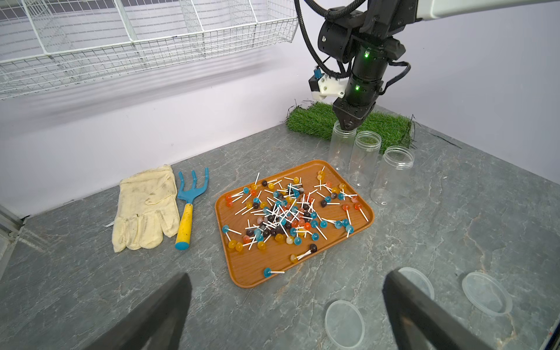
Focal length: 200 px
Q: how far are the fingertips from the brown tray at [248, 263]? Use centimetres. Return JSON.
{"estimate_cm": 29.0}
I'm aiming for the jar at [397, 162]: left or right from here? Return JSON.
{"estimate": "right"}
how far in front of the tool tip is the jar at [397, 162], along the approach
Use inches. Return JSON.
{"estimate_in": 10.6}
